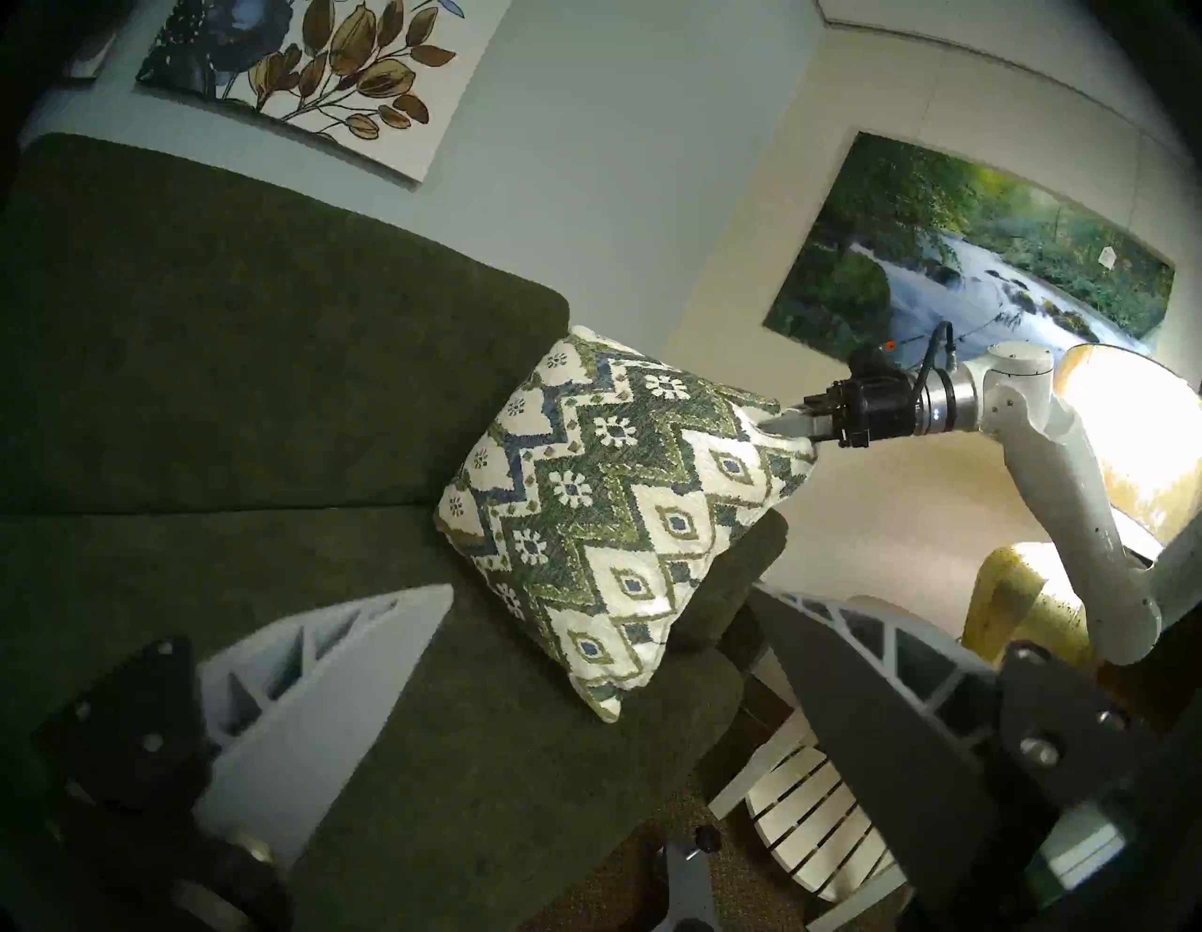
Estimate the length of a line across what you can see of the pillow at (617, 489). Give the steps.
True span ≈ 37.5 cm
Edge pixels: (517, 619), (703, 379)
Span in the image = √((703 - 517)² + (619 - 379)²) = 304 px
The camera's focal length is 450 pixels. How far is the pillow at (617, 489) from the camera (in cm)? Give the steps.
Distance from the camera = focal length × true span / span in the image = 450 × 37.5 / 304 = 55.5 cm
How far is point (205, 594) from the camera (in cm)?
41.4
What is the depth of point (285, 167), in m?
0.729
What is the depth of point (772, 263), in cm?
165.5
